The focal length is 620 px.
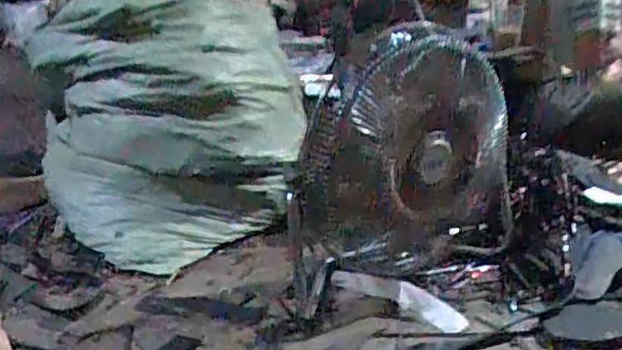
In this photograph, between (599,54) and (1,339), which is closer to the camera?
(1,339)

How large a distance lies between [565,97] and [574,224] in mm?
677

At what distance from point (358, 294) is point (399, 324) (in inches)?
3.75

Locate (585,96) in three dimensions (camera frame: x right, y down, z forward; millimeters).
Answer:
(821, -234, 1847)

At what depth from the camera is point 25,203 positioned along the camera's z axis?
4.615 ft

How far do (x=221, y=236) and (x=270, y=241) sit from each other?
113 millimetres

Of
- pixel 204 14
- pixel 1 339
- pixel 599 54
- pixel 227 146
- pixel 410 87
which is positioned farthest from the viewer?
pixel 599 54

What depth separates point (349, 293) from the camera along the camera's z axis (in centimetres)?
106.1

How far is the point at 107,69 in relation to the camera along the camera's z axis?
1201mm

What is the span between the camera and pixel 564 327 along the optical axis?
99.0 centimetres

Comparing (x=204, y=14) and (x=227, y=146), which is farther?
(x=204, y=14)

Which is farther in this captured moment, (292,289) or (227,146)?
(227,146)

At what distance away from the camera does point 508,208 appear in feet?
4.074

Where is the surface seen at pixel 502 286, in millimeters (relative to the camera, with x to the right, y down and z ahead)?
(343, 201, 1104)

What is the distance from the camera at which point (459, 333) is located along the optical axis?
3.242 feet

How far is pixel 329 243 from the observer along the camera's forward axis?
3.861 feet

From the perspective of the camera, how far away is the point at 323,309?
103.8 centimetres

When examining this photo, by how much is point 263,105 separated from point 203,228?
28.0 cm

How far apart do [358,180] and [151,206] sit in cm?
44.7

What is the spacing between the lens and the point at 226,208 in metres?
1.266

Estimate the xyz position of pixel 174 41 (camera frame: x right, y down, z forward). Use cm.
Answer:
(-26.5, -26.0, 120.1)

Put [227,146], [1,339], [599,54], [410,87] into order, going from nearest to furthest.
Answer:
[1,339]
[410,87]
[227,146]
[599,54]

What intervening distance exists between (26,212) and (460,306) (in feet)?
3.178
